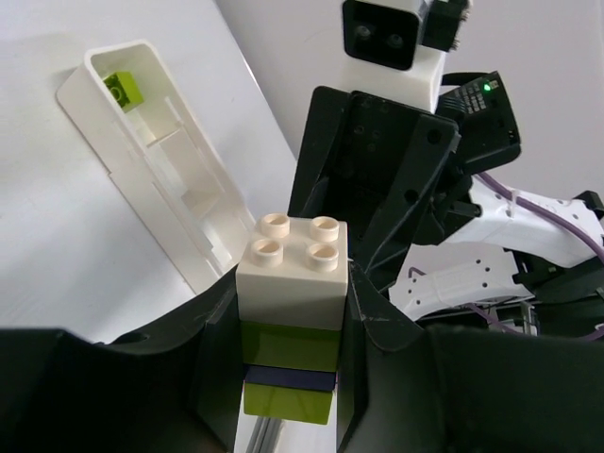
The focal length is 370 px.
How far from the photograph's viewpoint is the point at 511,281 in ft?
1.587

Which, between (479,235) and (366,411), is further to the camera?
(479,235)

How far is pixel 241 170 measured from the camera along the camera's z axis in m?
0.572

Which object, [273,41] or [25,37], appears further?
[273,41]

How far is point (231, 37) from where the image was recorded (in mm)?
656

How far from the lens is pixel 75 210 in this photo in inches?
12.49

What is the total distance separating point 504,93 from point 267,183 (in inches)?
17.14

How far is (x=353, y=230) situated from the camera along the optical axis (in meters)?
0.237

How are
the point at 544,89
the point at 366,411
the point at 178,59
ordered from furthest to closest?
the point at 544,89 > the point at 178,59 > the point at 366,411

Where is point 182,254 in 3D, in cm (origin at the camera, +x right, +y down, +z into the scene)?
(-12.5, 2.5, 38.8)

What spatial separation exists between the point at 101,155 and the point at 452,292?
478mm

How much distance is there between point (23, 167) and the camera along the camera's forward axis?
0.289m

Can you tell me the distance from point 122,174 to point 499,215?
0.363 metres

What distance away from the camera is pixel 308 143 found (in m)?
0.210

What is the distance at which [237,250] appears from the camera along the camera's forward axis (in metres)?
0.484

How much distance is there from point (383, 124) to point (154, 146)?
0.295 metres

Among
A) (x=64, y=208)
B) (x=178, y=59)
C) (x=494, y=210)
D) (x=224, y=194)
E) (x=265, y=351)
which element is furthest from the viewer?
(x=178, y=59)

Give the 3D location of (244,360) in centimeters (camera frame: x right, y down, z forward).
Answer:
(-2.0, 4.5, 12.7)

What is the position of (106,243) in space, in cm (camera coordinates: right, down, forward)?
(-17.9, 1.2, 33.6)

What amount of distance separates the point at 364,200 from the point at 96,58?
26.4cm

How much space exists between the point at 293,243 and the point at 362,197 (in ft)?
0.363

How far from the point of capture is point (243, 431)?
0.431 metres

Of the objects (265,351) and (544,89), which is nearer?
(265,351)
